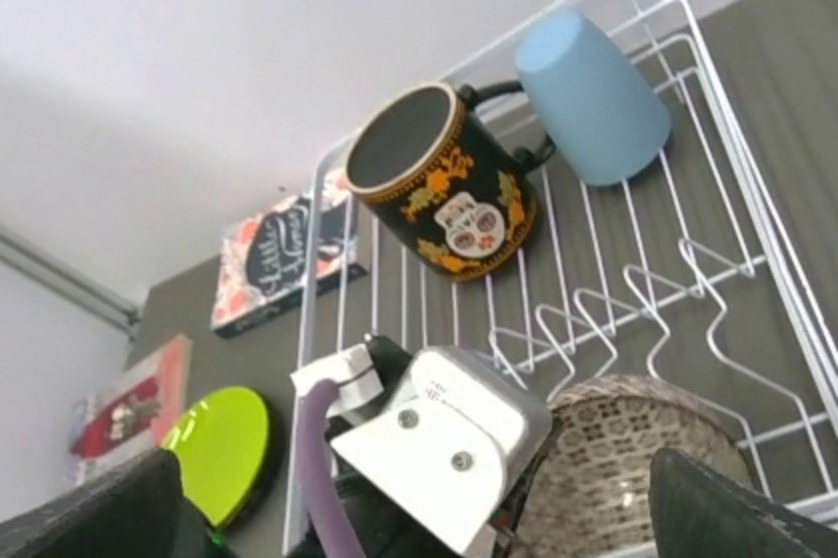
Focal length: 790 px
<question>Say the depth of the lime-green plate seen at (x=219, y=441). Answer in inches. Round it.</question>
<answer>28</answer>
<question>Does the pale blue cup seen at (x=597, y=103) measure less than 7 inches from side to side?</question>
<answer>yes</answer>
<question>The pale blue cup seen at (x=597, y=103) — real length, in inches? Round it.</question>
<answer>5</answer>
<question>Which one is less deep in the scene, the dish rack seen at (x=667, y=277) or the beige patterned bowl seen at (x=569, y=491)?</question>
<answer>beige patterned bowl</answer>
